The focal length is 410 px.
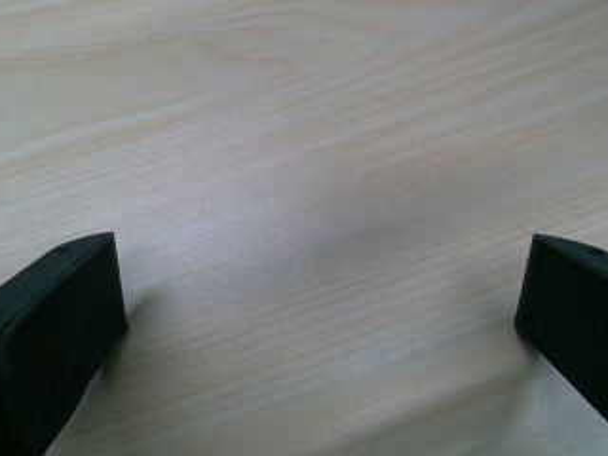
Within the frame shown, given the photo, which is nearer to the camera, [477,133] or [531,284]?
[531,284]

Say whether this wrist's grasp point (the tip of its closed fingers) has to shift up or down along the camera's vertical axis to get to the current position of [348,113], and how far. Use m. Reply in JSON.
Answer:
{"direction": "up", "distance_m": 0.043}

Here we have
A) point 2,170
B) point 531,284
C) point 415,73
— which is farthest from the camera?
point 415,73

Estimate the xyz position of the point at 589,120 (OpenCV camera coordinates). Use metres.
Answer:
(0.087, -0.033, 0.130)

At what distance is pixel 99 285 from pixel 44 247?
0.138ft

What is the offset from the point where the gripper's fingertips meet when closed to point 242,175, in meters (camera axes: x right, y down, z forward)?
(-0.021, -0.022, 0.002)

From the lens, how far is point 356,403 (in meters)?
0.092

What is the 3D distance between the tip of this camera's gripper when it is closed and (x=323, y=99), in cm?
5.0

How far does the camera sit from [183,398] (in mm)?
90

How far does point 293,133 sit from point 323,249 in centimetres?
3.8

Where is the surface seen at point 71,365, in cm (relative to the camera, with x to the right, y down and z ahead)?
(-3.9, 2.3, 6.7)

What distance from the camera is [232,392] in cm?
9.1

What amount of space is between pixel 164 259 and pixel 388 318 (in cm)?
5.8

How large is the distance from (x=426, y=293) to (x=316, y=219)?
0.034 metres

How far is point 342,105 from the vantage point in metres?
0.129

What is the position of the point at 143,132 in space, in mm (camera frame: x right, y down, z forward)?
(-48, -29, 121)

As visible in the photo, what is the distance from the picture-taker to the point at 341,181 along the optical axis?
0.383 ft

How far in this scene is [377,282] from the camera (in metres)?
0.104

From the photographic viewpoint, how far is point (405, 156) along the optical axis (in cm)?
12.1

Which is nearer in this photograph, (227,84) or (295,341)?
(295,341)

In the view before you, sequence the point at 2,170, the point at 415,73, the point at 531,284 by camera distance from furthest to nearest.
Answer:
the point at 415,73 > the point at 2,170 > the point at 531,284

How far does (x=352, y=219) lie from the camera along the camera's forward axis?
11.2 cm

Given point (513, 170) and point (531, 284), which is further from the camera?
point (513, 170)

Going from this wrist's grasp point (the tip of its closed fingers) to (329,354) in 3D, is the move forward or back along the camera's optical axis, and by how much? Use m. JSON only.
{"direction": "back", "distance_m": 0.018}

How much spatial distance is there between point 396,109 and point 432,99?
0.041 ft

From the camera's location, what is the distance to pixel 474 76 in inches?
5.34

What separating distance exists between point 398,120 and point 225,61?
5.9cm
